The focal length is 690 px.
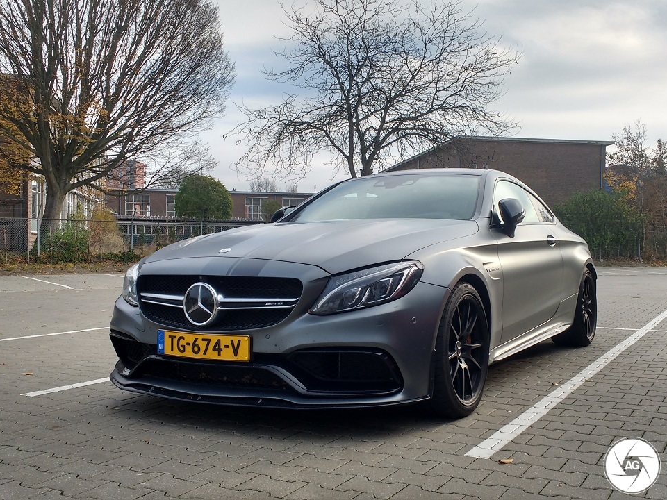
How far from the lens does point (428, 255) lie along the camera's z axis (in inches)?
149

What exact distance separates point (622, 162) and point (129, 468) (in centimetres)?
5247

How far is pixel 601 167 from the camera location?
2023 inches

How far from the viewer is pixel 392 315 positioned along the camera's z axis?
3455 mm

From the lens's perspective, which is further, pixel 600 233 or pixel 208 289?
pixel 600 233

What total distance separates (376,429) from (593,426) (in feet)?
4.00

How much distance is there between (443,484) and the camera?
288cm

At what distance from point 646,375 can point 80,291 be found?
1282cm

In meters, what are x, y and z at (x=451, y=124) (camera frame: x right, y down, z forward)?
(4.27, -4.55, 24.91)

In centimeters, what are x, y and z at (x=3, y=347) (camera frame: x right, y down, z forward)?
(-333, 99, 722)

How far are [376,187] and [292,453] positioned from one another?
99.3 inches

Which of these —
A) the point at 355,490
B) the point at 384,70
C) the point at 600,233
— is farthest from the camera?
the point at 600,233

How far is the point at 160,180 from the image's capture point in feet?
91.6

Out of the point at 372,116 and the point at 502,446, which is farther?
the point at 372,116

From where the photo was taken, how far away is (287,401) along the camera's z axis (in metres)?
3.46

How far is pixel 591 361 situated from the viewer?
5.92m

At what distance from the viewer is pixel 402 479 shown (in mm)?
2944

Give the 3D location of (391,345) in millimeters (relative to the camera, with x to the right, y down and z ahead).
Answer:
(289, 474, 3428)

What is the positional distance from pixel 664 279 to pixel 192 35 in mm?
18232

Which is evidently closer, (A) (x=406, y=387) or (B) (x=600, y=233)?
(A) (x=406, y=387)

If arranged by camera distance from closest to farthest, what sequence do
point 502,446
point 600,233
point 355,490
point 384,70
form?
1. point 355,490
2. point 502,446
3. point 384,70
4. point 600,233

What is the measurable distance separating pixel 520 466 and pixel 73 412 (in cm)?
270

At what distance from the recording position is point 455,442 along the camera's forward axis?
3.48 metres
